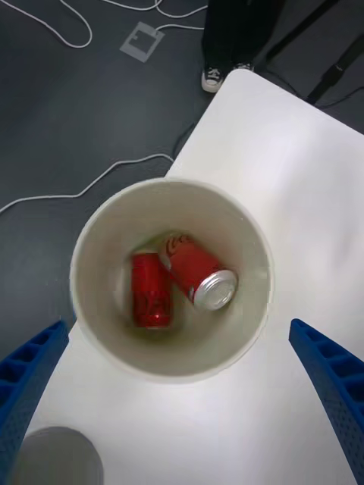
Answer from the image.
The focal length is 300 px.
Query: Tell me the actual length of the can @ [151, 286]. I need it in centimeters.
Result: 11.4 cm
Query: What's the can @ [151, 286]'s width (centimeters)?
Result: 5.7 cm
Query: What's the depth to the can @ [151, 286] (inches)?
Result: 17.3 in
